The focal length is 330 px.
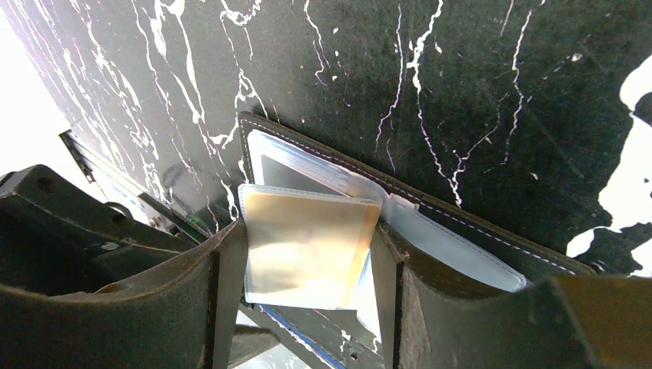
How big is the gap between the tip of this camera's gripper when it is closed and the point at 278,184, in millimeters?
30

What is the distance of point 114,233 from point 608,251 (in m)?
0.19

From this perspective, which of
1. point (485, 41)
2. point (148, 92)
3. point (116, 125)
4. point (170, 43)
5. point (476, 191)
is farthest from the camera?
point (116, 125)

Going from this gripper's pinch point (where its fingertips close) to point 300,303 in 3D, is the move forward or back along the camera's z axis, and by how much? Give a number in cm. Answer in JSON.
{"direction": "forward", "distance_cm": 2.5}

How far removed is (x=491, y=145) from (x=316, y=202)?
0.07 m

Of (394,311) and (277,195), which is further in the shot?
(277,195)

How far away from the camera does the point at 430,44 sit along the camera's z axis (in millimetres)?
96

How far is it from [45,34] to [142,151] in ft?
0.48

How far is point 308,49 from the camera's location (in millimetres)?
125

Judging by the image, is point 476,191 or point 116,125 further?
point 116,125

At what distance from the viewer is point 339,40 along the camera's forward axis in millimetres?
114

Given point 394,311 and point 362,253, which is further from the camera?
point 362,253

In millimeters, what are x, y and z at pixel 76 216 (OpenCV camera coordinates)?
(-109, 12, 143)

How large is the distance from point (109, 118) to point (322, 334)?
0.29 metres

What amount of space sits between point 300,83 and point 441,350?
110mm

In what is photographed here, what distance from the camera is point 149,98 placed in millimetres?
241

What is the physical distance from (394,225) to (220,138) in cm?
12.5

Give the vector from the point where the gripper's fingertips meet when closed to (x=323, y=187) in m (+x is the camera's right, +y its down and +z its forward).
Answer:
(0.006, -0.018, -0.003)

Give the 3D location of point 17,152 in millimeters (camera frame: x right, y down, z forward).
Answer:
(-441, -50, 470)

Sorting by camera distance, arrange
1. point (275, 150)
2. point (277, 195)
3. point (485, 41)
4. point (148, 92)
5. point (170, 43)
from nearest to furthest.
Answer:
point (485, 41) < point (277, 195) < point (275, 150) < point (170, 43) < point (148, 92)

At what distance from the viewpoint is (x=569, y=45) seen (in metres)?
0.08

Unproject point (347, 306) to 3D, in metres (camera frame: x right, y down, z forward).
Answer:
(0.011, 0.062, 0.175)

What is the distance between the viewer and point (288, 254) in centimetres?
15.2

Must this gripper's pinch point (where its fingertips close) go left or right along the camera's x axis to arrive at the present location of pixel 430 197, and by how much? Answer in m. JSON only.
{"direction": "right", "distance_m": 0.047}

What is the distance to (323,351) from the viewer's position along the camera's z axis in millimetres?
297

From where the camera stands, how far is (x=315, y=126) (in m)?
0.14

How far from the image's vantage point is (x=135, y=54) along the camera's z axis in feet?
0.71
